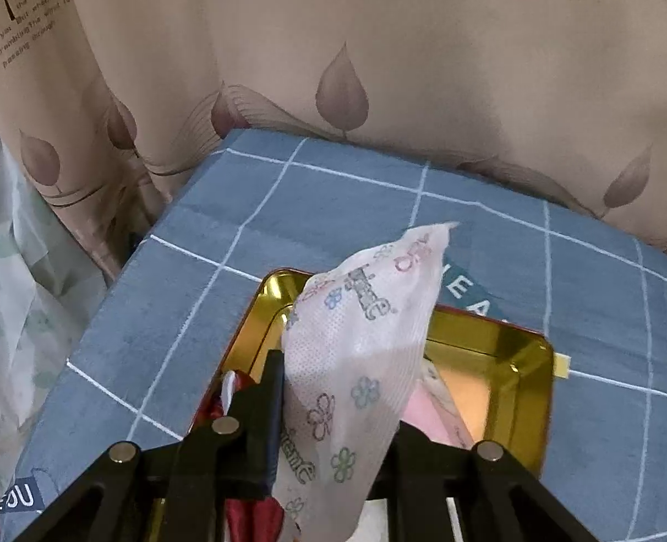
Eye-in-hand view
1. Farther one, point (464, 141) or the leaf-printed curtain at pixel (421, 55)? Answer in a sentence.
That's point (464, 141).
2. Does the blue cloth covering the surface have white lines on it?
Yes, the blue cloth has white lines on it.
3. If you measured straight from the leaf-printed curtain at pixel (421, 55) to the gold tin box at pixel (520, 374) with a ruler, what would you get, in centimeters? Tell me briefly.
Roughly 23.1 centimeters in a straight line.
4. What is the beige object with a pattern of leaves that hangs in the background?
It is a curtain.
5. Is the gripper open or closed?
The gripper is closed on a white patterned item.
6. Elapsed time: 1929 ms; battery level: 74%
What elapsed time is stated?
The stated elapsed time is 1929 ms.
